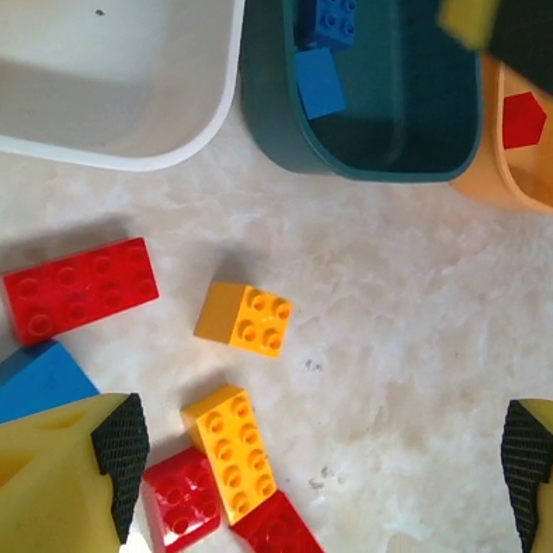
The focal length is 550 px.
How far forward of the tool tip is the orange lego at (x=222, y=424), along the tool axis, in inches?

5.6 in

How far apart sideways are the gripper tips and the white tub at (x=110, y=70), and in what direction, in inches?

left 4.3 in

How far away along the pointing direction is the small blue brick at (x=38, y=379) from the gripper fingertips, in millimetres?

103 mm

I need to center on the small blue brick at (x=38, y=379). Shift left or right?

left

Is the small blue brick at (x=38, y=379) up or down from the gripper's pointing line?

down

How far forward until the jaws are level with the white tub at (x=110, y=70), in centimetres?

21.3 cm

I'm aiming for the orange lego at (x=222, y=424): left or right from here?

left

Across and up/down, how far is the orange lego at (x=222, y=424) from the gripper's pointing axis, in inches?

left 2.1 in, then down 5.8 in

